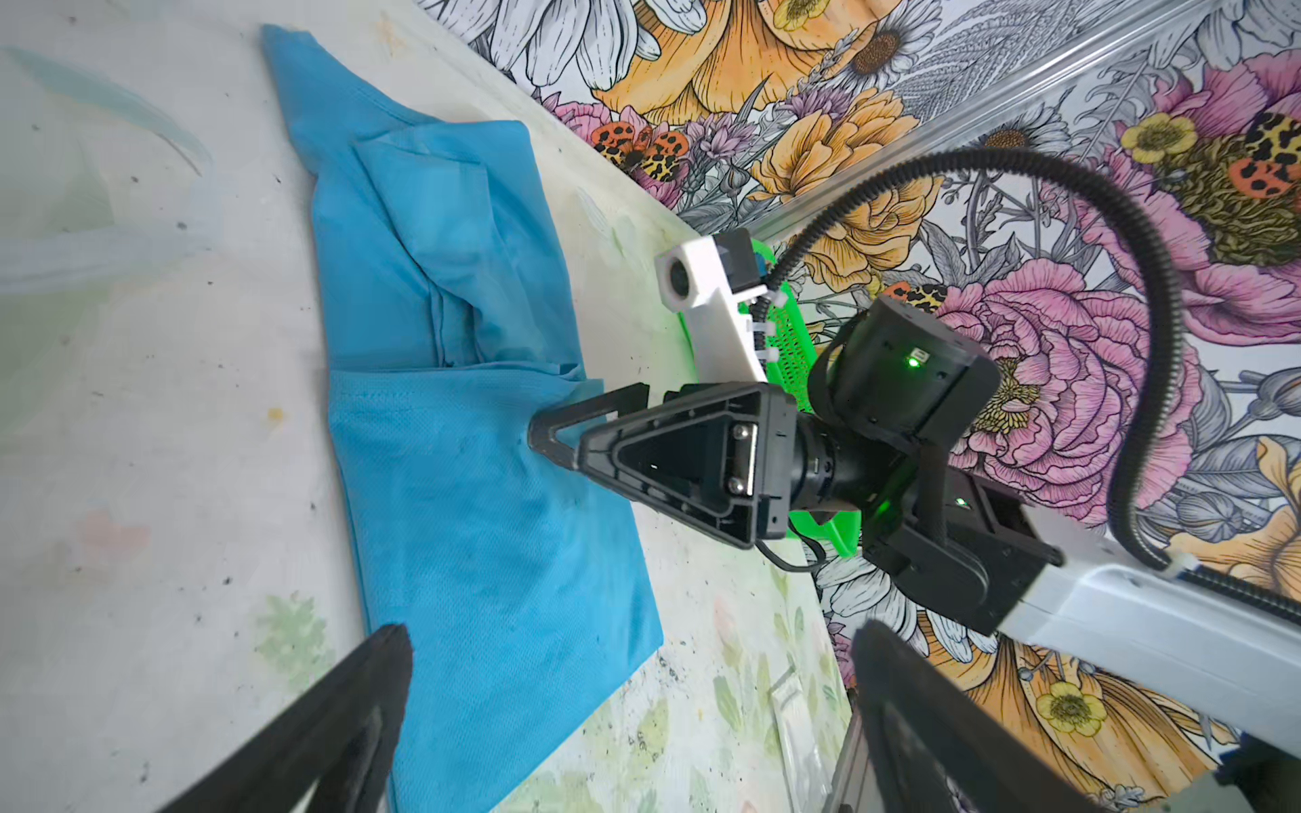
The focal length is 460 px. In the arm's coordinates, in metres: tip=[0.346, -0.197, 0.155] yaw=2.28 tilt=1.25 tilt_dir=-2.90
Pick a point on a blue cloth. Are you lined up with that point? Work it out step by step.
Blue cloth: pixel (499, 551)
Where the gripper would land, going straight down: (316, 667)
Error right in the image ≈ 0.063 m
Error up in the image ≈ 0.050 m
Image right, in the arm's axes = (cos(yaw), sin(yaw)) = (cos(2.28), sin(2.28)) = (-0.651, 0.759)
Image up, in the arm's axes = (-sin(yaw), cos(yaw)) = (-0.759, -0.651)
Move = error right × image right + error up × image up = 0.063 × (-0.651, 0.759) + 0.050 × (-0.759, -0.651) = (-0.079, 0.015) m
Goal = tip + move = (0.346, -0.197) + (-0.079, 0.015) = (0.267, -0.182) m
Length of the move = √((-0.079)² + 0.015²) = 0.080 m
Lined up (within 0.02 m)? 0.080 ≥ 0.02, so no
